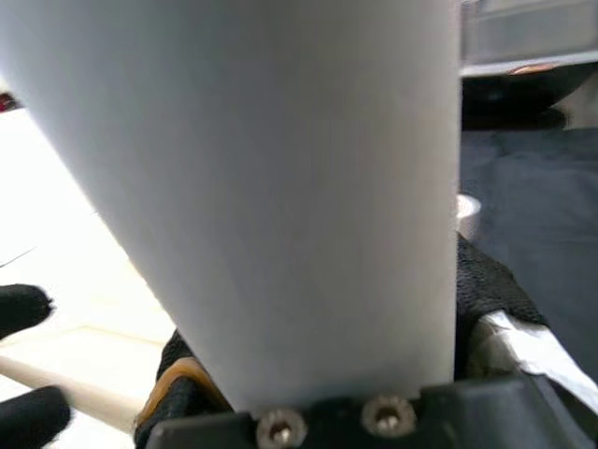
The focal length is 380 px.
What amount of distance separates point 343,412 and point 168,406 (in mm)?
32

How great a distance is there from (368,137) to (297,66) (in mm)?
12

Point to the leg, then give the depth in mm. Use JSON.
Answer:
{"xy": [281, 179], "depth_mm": 43}

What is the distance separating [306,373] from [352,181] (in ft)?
0.115

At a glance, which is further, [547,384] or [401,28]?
[547,384]

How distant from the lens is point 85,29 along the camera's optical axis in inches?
1.43

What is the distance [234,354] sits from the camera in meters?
0.062

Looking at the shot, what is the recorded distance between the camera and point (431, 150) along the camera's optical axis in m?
0.049

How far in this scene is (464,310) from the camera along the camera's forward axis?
64 mm

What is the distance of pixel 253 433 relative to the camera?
6.2 cm

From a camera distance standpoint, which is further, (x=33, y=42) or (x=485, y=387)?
(x=485, y=387)

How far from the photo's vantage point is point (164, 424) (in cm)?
6.2

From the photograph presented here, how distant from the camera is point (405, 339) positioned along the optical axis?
0.205 feet

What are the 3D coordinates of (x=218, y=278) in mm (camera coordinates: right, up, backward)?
(-11, -8, -52)

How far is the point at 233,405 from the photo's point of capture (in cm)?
7.1

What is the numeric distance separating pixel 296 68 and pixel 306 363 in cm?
4.5

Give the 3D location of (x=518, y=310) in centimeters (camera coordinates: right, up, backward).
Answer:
(3.7, -1.5, -6.3)

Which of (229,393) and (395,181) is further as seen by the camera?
(229,393)
